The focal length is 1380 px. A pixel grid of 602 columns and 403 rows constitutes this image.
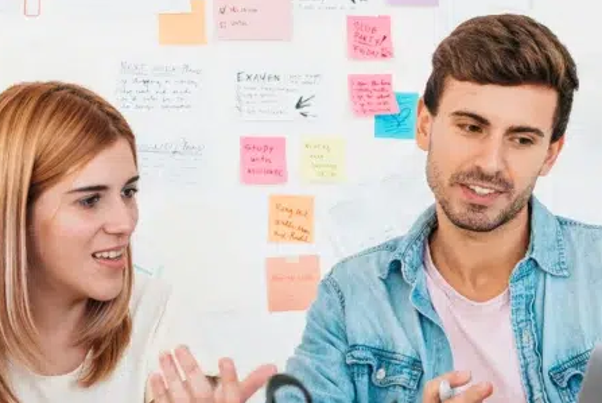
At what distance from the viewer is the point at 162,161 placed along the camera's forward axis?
2.72 meters

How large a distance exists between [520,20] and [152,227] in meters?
0.82

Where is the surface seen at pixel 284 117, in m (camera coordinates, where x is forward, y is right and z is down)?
(2.77, -0.03, -0.17)

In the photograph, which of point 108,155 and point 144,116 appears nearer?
point 108,155

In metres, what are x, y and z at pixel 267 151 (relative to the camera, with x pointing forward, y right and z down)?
(2.76, -0.07, -0.10)

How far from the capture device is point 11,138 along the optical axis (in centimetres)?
191

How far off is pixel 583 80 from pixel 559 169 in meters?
0.20

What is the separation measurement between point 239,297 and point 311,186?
0.27m

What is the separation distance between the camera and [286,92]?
109 inches

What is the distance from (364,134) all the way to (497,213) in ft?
2.49

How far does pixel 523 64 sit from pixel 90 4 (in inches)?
36.4

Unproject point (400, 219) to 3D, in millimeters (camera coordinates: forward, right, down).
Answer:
(2806, 202, 36)

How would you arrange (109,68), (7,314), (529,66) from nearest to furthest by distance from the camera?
(7,314) → (529,66) → (109,68)

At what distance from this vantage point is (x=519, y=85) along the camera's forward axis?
218cm

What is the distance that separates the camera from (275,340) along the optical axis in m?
2.76

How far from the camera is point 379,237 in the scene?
2800mm

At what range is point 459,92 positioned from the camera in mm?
2207

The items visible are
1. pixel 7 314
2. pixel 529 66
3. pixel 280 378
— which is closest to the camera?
pixel 280 378

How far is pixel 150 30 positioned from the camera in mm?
2712

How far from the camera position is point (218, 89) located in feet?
8.99

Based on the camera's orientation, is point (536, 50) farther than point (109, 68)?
No

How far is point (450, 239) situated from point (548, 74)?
0.32m

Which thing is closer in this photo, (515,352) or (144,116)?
(515,352)
